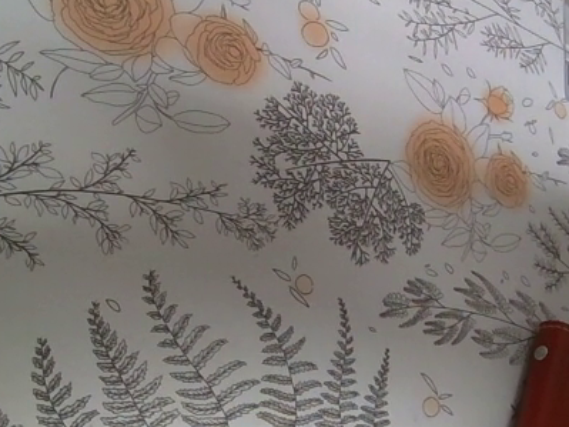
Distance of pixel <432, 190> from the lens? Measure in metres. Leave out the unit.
0.242
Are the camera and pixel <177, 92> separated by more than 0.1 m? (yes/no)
Yes
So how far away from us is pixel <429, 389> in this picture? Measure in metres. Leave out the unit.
0.217
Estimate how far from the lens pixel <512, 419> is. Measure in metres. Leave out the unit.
0.234
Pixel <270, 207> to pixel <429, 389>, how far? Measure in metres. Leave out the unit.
0.097
